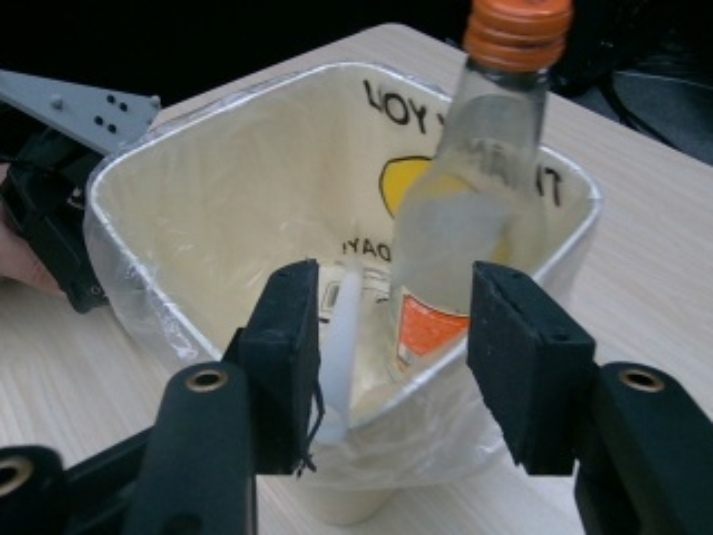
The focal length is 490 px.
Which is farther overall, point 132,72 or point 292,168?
point 132,72

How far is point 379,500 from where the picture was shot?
0.785 ft

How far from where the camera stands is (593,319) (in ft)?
1.046

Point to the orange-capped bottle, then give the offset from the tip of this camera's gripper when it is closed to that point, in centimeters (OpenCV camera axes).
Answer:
(462, 212), offset (3.1, -2.6, 6.6)

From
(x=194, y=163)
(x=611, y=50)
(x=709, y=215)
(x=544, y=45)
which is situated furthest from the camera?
(x=611, y=50)

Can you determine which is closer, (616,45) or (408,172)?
(408,172)

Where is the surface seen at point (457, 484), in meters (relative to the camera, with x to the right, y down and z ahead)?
(0.053, 0.113, 0.251)

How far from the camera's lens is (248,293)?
28.1 centimetres

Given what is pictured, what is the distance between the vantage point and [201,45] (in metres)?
1.209

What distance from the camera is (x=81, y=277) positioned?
263 millimetres

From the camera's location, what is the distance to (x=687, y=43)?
1.765 m

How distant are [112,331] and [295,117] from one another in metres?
0.185

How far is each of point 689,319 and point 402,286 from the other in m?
0.229

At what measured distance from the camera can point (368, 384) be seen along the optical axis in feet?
0.935

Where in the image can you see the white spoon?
(342, 335)

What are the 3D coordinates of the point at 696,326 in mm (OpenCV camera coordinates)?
(222, 39, 315)

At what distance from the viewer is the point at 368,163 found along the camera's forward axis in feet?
0.932

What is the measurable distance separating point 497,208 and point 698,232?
289 millimetres

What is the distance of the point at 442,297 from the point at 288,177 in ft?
0.391
